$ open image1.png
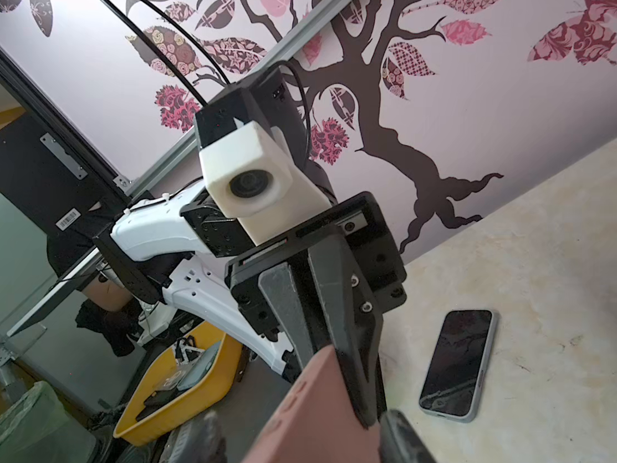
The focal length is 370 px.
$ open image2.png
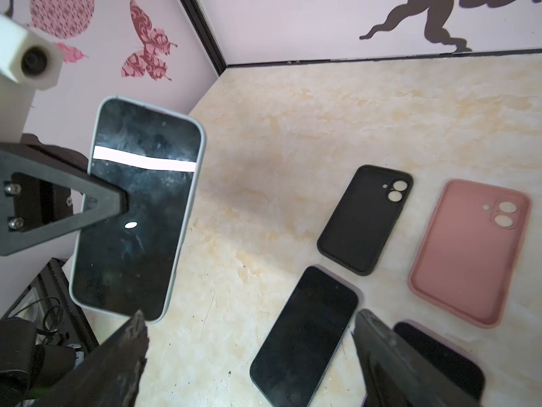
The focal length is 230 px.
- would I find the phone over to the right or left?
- left
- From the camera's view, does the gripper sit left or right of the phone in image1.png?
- left
